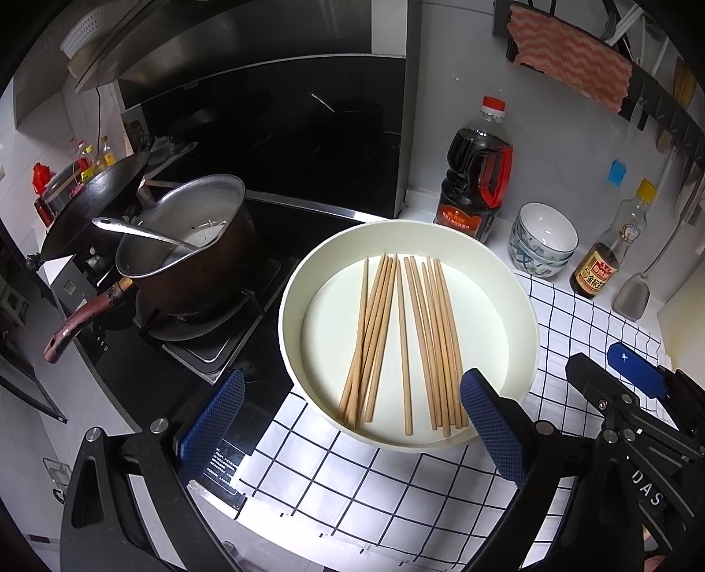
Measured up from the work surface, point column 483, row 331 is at 2.0 centimetres.
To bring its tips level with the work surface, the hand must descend 17.7 centimetres.
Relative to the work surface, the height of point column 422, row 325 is 1.9 centimetres.
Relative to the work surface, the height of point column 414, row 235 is 5.5 centimetres.
